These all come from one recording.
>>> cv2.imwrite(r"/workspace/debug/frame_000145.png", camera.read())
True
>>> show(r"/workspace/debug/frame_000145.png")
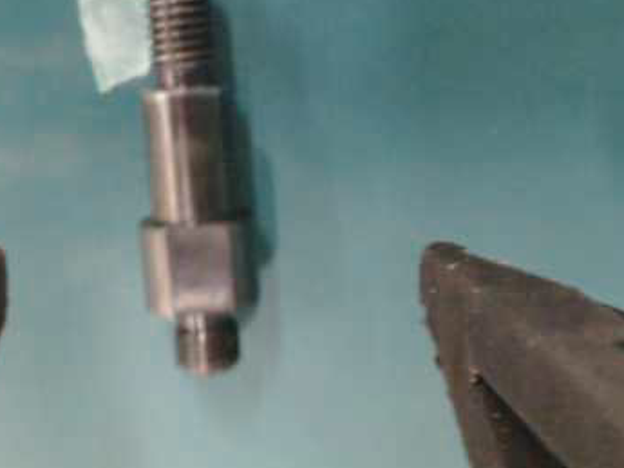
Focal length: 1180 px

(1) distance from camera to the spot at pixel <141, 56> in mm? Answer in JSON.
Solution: {"estimate_mm": 192}
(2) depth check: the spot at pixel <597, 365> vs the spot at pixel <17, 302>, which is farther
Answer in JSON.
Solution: {"estimate": "spot at pixel <17, 302>"}
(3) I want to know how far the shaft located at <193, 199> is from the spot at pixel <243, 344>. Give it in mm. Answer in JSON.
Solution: {"estimate_mm": 33}
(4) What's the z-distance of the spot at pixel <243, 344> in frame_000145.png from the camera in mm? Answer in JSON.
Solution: {"estimate_mm": 207}
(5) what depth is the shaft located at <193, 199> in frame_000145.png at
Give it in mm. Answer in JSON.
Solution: {"estimate_mm": 186}
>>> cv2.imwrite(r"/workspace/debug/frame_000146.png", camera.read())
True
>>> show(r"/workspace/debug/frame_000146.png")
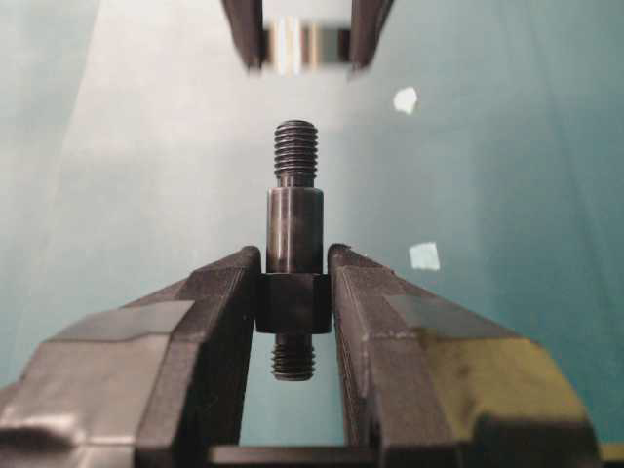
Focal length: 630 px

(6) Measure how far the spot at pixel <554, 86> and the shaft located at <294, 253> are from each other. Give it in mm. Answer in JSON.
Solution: {"estimate_mm": 169}
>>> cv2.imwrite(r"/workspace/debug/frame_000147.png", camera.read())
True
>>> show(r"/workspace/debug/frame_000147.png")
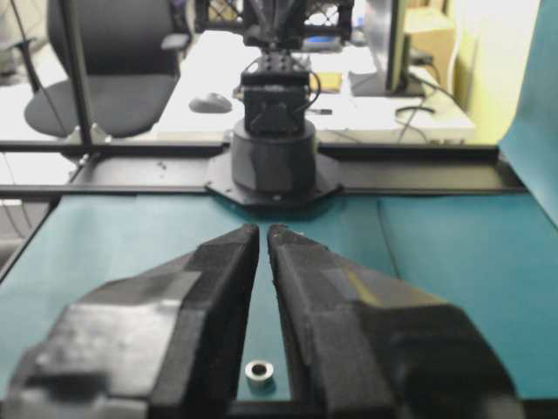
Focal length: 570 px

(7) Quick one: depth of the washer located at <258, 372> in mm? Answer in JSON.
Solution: {"estimate_mm": 467}
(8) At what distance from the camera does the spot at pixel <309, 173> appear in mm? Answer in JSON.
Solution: {"estimate_mm": 691}
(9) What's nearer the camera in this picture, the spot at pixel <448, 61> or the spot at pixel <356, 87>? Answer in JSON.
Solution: {"estimate": "spot at pixel <356, 87>"}
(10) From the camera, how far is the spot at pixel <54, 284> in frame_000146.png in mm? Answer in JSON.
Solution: {"estimate_mm": 276}
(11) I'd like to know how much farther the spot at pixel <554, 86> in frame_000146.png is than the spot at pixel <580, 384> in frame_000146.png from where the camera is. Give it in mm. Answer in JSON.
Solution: {"estimate_mm": 36}
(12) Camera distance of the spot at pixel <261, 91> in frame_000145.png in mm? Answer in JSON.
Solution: {"estimate_mm": 197}
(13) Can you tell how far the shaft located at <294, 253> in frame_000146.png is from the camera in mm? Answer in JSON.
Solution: {"estimate_mm": 159}
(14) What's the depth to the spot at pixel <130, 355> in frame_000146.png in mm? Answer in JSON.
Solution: {"estimate_mm": 75}
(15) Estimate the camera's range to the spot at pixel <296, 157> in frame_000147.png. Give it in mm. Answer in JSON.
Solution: {"estimate_mm": 663}
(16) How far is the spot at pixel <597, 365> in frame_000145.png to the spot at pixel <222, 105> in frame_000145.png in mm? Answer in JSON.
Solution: {"estimate_mm": 97}
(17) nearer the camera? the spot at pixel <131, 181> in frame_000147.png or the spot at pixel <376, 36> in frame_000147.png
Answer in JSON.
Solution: {"estimate": "spot at pixel <131, 181> in frame_000147.png"}
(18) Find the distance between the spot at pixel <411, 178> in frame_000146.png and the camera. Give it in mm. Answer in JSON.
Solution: {"estimate_mm": 268}
